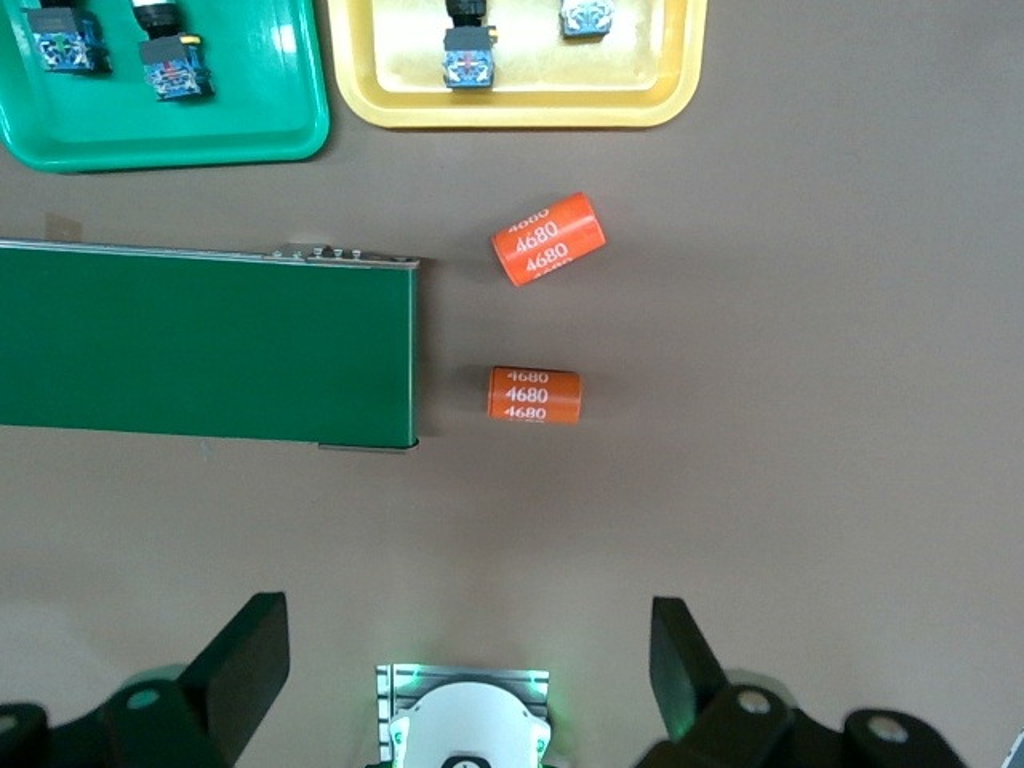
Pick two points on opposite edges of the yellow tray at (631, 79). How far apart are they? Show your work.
Physical span ≈ 26.5 cm
Edge pixels: (335, 64), (700, 64)
Span in pixels = 700 - 335 = 365 px
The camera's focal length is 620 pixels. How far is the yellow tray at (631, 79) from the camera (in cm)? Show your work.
Depth = focal length · physical span / span in pixels = 620 · 26.5 / 365 = 45.0 cm
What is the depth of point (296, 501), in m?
0.619
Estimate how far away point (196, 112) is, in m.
0.483
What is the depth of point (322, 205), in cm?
51.1
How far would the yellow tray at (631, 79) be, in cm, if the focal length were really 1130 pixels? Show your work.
Depth = focal length · physical span / span in pixels = 1130 · 26.5 / 365 = 82.0 cm
